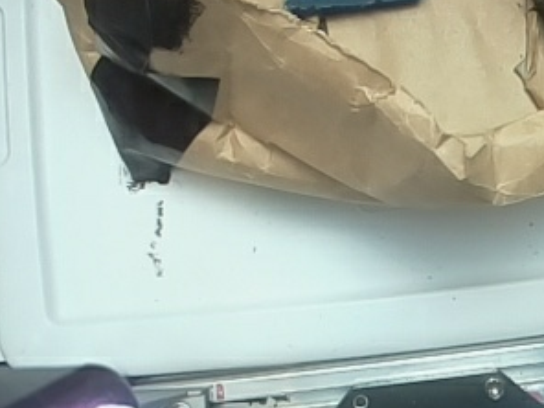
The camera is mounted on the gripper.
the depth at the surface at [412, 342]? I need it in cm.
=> Maybe 28.1 cm.
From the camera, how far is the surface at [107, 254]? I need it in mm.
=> Close to 308 mm.
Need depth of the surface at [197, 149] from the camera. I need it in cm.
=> 24.4 cm.
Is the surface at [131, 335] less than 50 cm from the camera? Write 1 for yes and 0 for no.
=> 1
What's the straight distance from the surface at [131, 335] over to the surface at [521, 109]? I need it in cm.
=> roughly 21.5 cm
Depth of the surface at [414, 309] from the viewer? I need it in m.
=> About 0.282 m.
